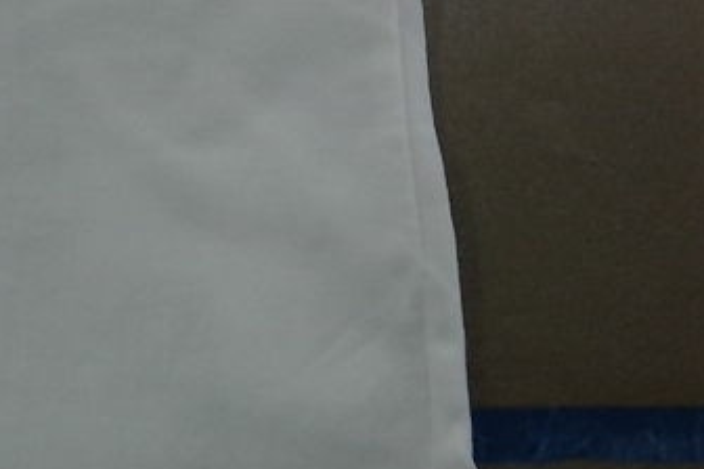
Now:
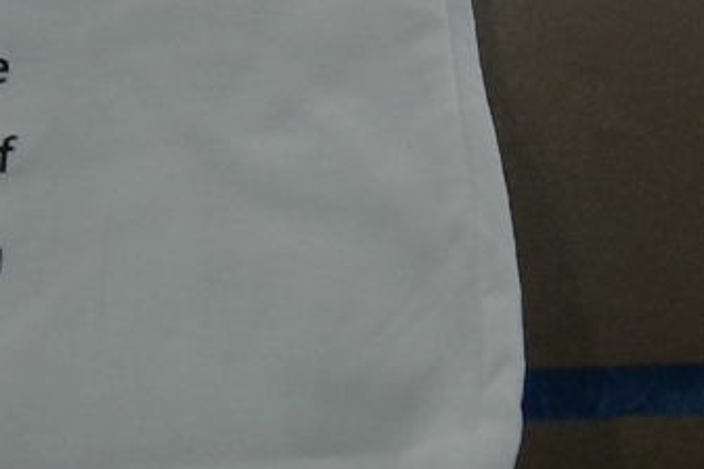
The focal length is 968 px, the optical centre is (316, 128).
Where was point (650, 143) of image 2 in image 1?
[606, 171]
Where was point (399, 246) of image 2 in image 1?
[334, 272]
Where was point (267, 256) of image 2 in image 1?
[192, 279]
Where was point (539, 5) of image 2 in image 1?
[495, 20]
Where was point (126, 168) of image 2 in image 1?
[46, 178]
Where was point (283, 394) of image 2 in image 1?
[202, 430]
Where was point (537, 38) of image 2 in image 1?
[491, 55]
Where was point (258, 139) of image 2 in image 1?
[190, 151]
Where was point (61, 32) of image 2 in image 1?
out of view
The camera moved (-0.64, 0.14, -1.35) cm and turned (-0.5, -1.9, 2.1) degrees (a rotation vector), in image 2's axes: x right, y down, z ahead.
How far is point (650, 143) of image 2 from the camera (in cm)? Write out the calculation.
Match in image 1: (606, 171)
Lens distortion: small
With the camera's turn undone = (606, 171) rotated by (0.5, 1.9, -2.1) degrees = (642, 152)
Parallax in y = 152 − 143 = 9 px, too small to triangulate
Depth by eye ≈ 21.1 cm
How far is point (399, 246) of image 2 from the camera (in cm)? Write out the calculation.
Match in image 1: (334, 272)
Lens distortion: small
With the camera's turn undone = (334, 272) rotated by (0.5, 1.9, -2.1) degrees = (371, 262)
Parallax in x = 371 − 399 = -28 px
Pixels from centre = 371 − 316 = 55 px
Depth = (focal length × move right − pixels from centre × move ahead) ÷ parallax = (968 × (-0.64) − 55 × (-1.35)) ÷ (-28) = (-619.52 − (-74.25)) ÷ (-28) = -545.27 ÷ (-28) = 19.5 cm
